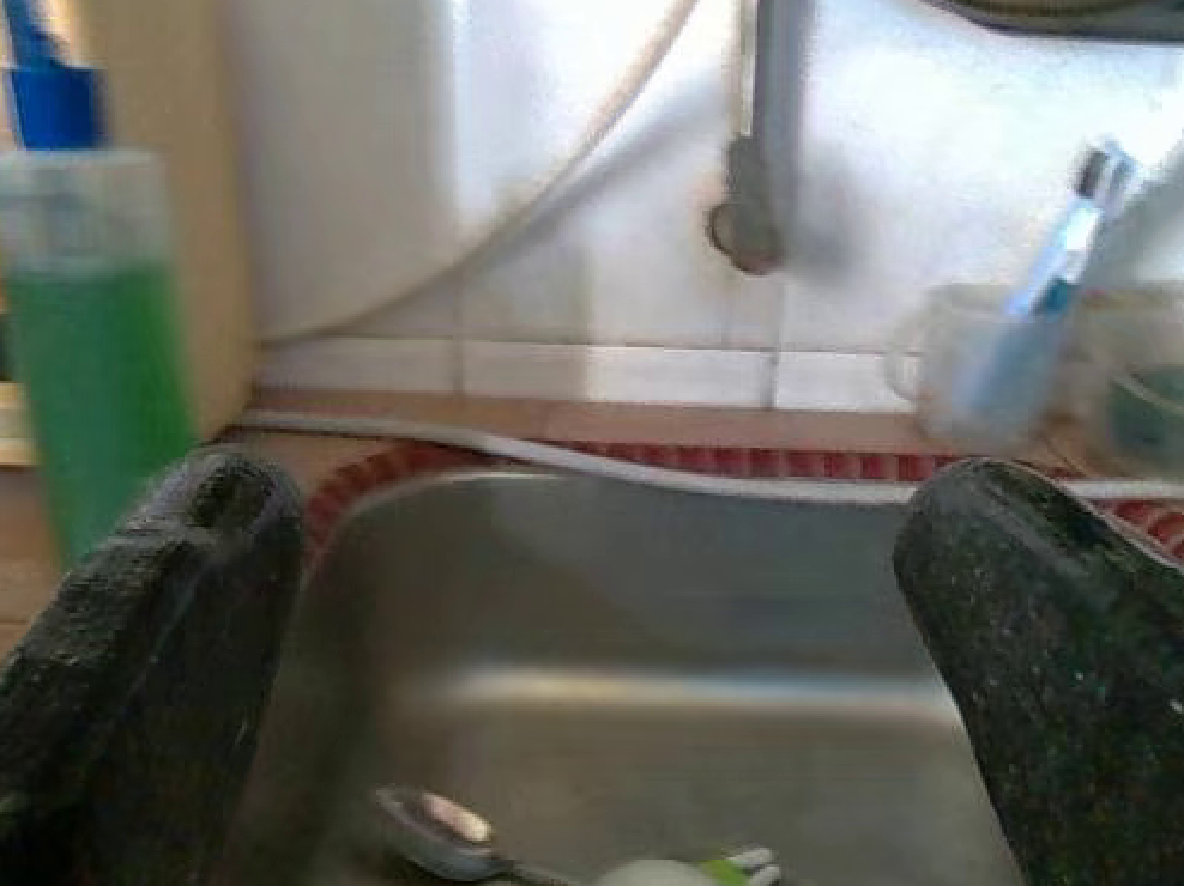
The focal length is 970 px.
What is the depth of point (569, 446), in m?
0.51
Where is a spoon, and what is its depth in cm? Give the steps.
Location: (430, 827)
Edges: (456, 880), (489, 824)
Apparent span = sqrt((489 - 456)^2 + (880 - 824)^2) = 65 px
Real span ≈ 2.7 cm
Distance = focal length * real span / apparent span = 970 * 2.7 / 65 = 40.3 cm
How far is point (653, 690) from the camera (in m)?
0.53
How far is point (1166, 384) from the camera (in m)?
0.44
